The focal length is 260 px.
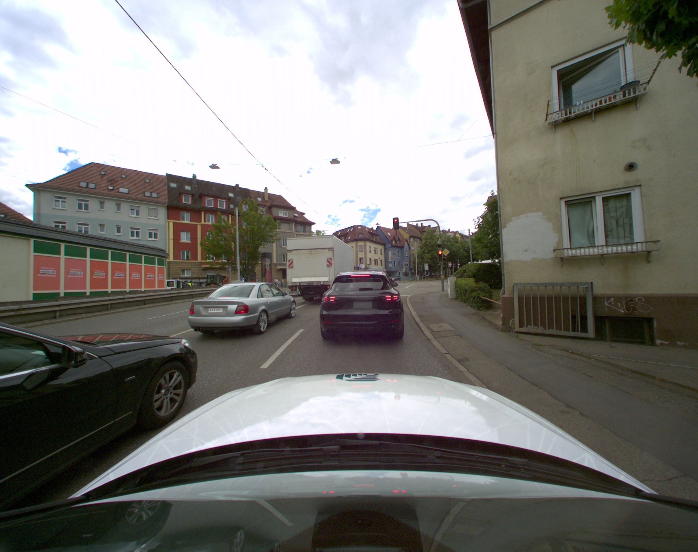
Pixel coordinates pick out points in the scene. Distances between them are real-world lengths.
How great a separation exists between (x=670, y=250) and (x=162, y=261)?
2408cm

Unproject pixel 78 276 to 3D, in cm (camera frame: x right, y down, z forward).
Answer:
(-1347, 10, 1278)

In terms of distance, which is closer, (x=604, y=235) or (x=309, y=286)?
(x=604, y=235)

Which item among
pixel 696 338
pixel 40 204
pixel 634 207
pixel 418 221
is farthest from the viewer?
pixel 40 204

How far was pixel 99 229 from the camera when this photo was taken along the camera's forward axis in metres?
38.2

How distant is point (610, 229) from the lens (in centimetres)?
540

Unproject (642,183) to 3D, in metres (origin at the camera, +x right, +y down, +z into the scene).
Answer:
(5.59, -1.74, 5.07)

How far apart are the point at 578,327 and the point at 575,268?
1.28 metres

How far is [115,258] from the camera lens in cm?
1483

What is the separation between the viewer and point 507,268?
633 cm

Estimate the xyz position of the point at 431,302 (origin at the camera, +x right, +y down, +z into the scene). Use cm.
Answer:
(360, 127, 1209)

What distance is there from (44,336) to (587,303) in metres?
7.71

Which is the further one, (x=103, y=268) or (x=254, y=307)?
(x=103, y=268)

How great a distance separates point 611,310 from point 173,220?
52.9 metres

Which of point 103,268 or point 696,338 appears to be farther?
point 103,268

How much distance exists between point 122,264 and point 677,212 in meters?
22.1

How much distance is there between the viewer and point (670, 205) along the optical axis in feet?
16.0

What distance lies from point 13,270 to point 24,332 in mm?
14229

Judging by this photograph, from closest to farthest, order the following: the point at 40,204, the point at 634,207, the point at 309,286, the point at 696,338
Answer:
the point at 696,338
the point at 634,207
the point at 309,286
the point at 40,204

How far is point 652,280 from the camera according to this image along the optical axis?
4965 millimetres

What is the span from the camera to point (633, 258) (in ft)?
16.8

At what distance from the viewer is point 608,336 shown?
536 cm

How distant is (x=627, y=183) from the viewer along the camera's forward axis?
5.16 m
